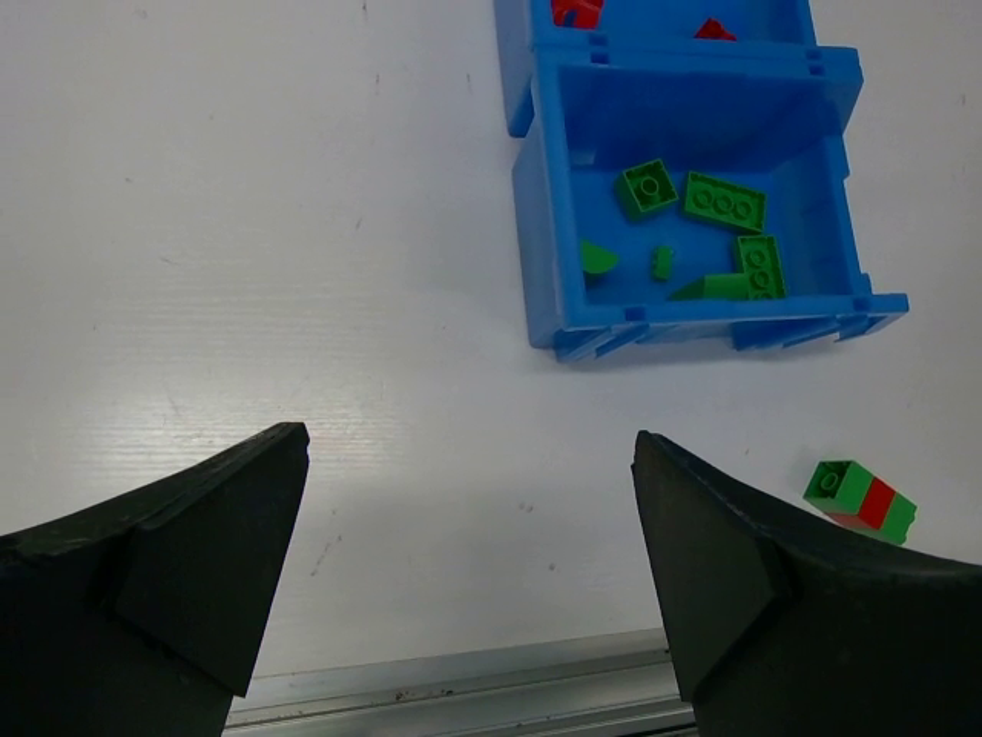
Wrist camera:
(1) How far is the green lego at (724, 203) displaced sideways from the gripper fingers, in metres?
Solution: 0.174 right
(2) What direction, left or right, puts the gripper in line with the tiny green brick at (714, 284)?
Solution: right
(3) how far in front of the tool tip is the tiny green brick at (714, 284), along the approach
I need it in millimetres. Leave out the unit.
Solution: 204
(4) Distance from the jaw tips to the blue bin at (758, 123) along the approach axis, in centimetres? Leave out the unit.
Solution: 29.1
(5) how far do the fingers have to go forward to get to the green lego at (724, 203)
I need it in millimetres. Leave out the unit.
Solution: 293
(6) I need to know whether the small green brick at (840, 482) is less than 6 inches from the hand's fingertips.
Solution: no
